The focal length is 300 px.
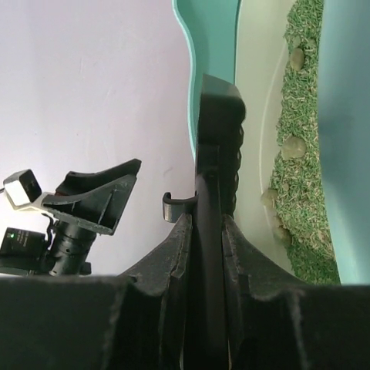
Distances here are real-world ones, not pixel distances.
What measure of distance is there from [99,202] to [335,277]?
1.019 ft

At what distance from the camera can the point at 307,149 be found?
0.38 m

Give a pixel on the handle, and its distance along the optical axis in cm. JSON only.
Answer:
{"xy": [216, 139], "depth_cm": 16.8}

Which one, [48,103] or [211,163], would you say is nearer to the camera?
[211,163]

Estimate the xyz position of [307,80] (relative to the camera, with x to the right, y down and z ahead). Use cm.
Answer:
(15.4, -13.1, 36.5)

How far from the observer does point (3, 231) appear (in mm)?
812

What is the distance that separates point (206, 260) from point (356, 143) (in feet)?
0.27

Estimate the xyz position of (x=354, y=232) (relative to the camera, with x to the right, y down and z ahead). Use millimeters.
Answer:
(79, 22, 134)

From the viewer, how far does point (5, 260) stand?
0.44m

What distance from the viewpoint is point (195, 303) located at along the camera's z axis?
0.307ft

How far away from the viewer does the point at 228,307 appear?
8.4 cm

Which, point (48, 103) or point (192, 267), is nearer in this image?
point (192, 267)

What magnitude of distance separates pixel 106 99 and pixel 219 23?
0.51 meters

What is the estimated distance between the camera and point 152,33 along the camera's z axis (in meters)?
0.78

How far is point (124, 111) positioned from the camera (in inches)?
32.02

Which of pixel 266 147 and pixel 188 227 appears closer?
pixel 188 227

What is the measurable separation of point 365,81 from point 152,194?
788 millimetres

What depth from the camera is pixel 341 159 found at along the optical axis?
0.13m
